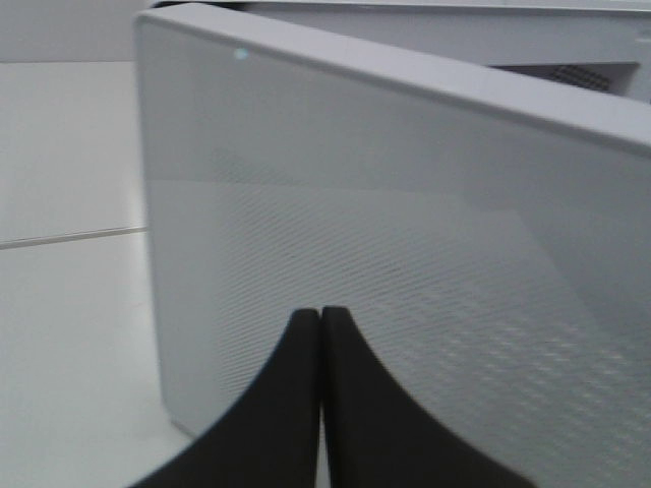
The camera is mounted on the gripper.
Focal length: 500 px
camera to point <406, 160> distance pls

154 mm

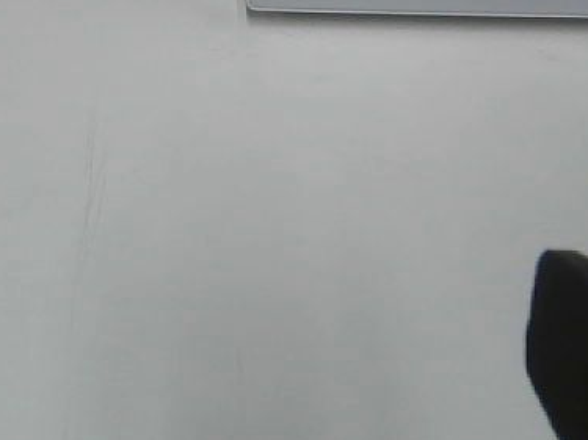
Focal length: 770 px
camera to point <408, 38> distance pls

541 mm

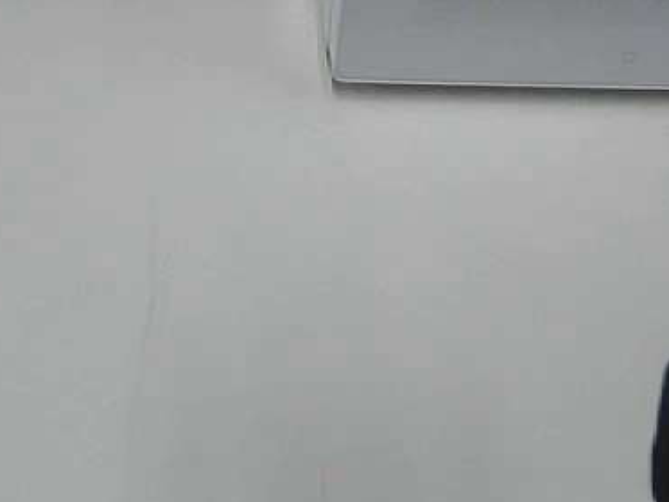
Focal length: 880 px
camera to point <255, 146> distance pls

516 mm

